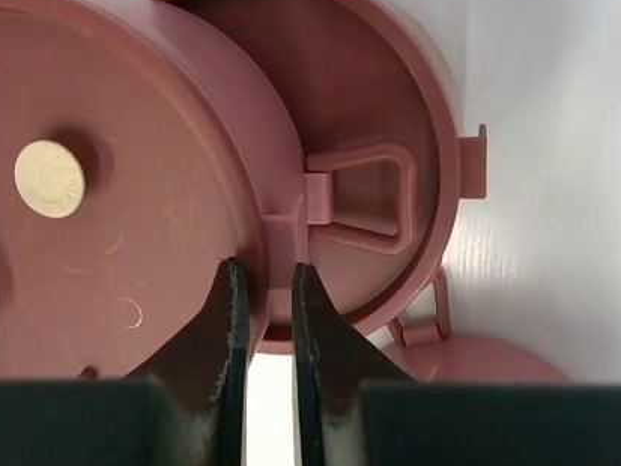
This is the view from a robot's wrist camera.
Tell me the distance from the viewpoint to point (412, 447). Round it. approx. 4 centimeters
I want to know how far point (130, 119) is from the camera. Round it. approx. 15 centimeters
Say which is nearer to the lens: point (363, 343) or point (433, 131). point (363, 343)
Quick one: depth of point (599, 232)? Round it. approx. 28 centimeters
